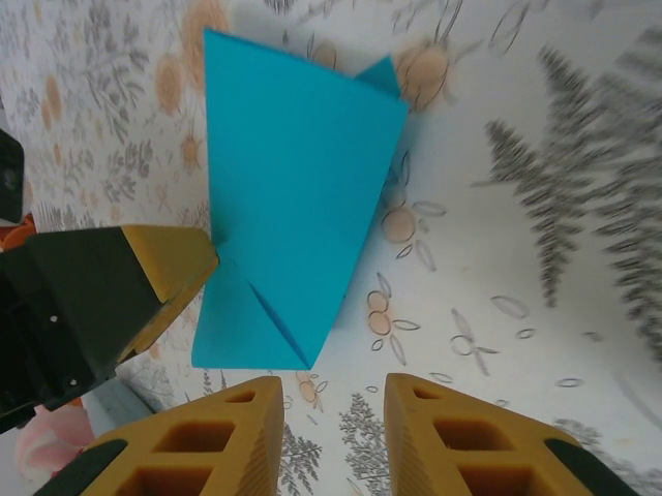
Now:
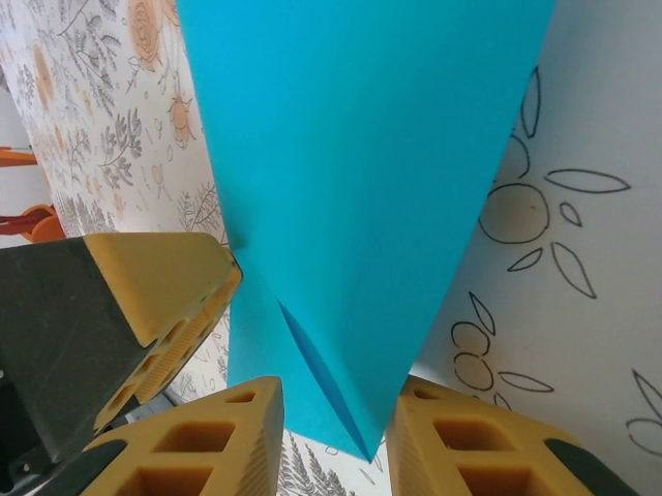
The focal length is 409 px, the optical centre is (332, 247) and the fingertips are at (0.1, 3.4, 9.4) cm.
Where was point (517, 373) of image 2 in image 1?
[403, 320]
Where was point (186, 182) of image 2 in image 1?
[188, 200]
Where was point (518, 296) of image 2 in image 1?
[402, 273]
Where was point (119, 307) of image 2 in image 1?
[145, 275]
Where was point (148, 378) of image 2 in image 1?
[149, 331]
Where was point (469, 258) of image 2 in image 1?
[376, 252]
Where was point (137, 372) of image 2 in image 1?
[149, 323]
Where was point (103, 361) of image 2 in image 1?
[133, 311]
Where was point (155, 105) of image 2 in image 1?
[168, 140]
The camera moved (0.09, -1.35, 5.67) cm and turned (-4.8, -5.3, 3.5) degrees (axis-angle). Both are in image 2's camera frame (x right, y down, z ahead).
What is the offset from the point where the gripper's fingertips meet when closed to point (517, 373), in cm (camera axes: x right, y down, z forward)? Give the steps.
In image 1: (403, 320)
Lens distortion: small
Corrected for the turn = (403, 320) rotated by (4.8, 5.3, -3.5) degrees = (445, 281)
Shift in y = 281 − 373 = -92 px
Pixels from centre = 281 − 247 = 34 px
Depth = (focal length × move down − pixels from centre × move ahead) / shift = (409 × (-1.35) − 34 × 5.67) / (-92) = (-552.15 − 192.78) / (-92) = -744.93 / (-92) = 8.1 cm
Right of the camera = (x − centre x) × depth / focal length = (517 − 332) × 8.1 / 409 = 3.7 cm
Down from the camera = (y − centre y) × depth / focal length = (373 − 247) × 8.1 / 409 = 2.5 cm
Offset = (right, down, depth) − fingertips = (3.7, 2.5, 8.1) − (0.1, 3.4, 9.4) = (3.6, -0.9, -1.3) cm
Would closing now pinch that exact spot? maybe
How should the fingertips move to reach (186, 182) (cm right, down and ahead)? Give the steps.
In image 1: (188, 200)
Lens distortion: small
Corrected for the turn = (188, 200) rotated by (4.8, 5.3, -3.5) degrees = (224, 174)
Shift in x = 224 − 186 = 38 px
Pixels from centre = 224 − 332 = -108 px
Depth = (focal length × move right − pixels from centre × move ahead) / shift = (409 × 0.09 − (-108) × 5.67) / 38 = (36.81 − (-612.36)) / 38 = 649.17 / 38 = 17.1 cm
Right of the camera = (x − centre x) × depth / focal length = (186 − 332) × 17.1 / 409 = -6.1 cm
Down from the camera = (y − centre y) × depth / focal length = (182 − 247) × 17.1 / 409 = -2.7 cm
Offset = (right, down, depth) − fingertips = (-6.1, -2.7, 17.1) − (0.1, 3.4, 9.4) = (-6.2, -6.1, 7.7) cm
Would closing now pinch that exact spot? no
